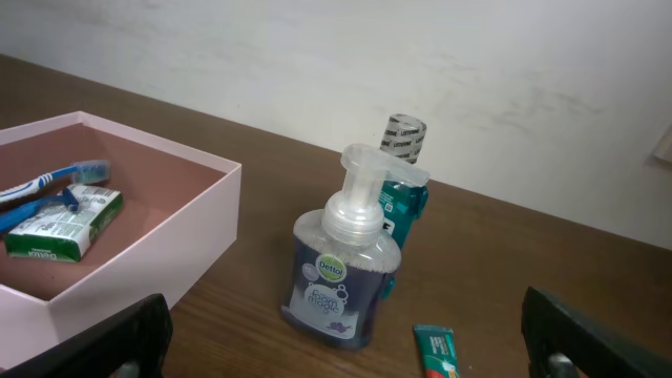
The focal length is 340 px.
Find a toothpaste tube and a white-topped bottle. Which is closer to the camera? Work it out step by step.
Toothpaste tube: at (433, 336), depth ~ 29.7 cm
White-topped bottle: at (349, 256), depth ~ 23.1 cm
Comparison: 23.1 < 29.7
Answer: white-topped bottle
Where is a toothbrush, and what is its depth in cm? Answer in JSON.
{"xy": [89, 172], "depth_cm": 35.4}
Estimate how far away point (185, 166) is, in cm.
34.3
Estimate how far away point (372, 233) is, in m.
0.228
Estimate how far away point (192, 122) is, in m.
0.623
